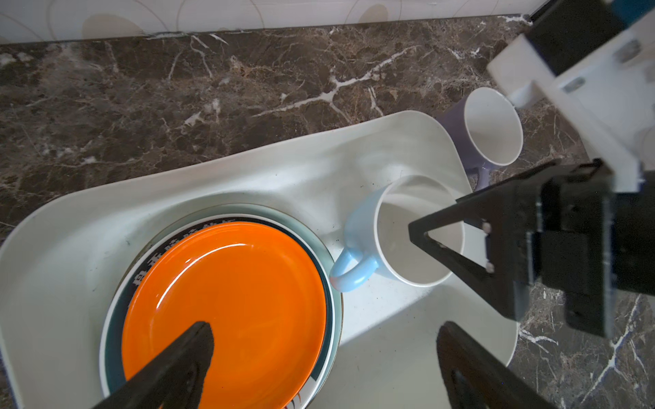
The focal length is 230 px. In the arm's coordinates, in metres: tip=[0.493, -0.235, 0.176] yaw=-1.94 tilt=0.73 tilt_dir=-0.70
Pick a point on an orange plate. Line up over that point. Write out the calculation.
Orange plate: pixel (230, 300)
Going straight down, the gripper lands at: (284, 294)
Gap right in the picture: about -0.046 m
Gap up in the picture: about -0.003 m
Picture right, in the arm's axes = (cos(yaw), sin(yaw)) = (cos(-1.94), sin(-1.94)) = (-0.361, -0.933)
Picture up, in the arm's axes = (-sin(yaw), cos(yaw)) = (0.933, -0.361)
Move = gap right * picture right + gap up * picture up = -0.046 * (-0.361, -0.933) + (-0.003) * (0.933, -0.361) = (0.014, 0.044) m
Target = tip + move = (0.493, -0.235) + (0.014, 0.044) = (0.507, -0.191) m
Length of the move = sqrt(0.014^2 + 0.044^2) = 0.046 m
Lined up to begin with (within 0.02 m)? 0.046 >= 0.02, so no
